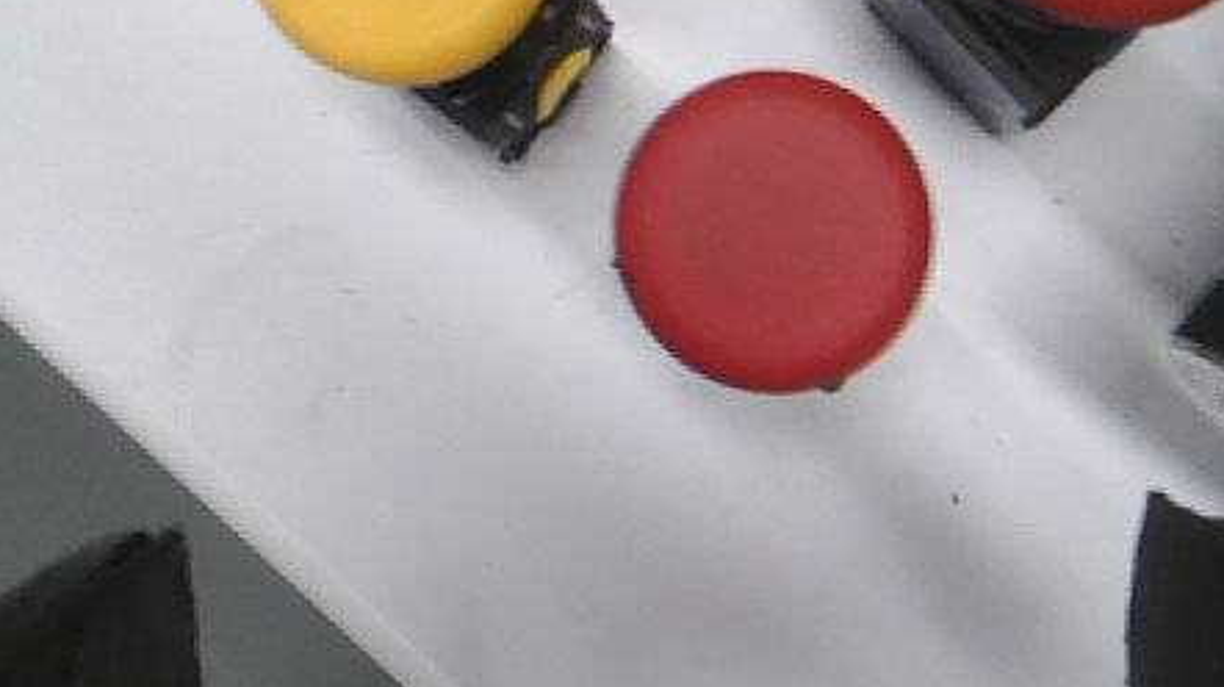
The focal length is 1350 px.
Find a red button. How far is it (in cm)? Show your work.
Location: (774, 211)
Endpoints: (774, 73), (774, 389)
Apparent span = 389 − 73 = 316 px
Physical span ≈ 3.8 cm
Depth = focal length × physical span ÷ apparent span = 1350 × 3.8 ÷ 316 = 16.2 cm
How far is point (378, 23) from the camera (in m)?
0.160
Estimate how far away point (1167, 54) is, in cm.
23.2
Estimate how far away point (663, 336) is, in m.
0.162
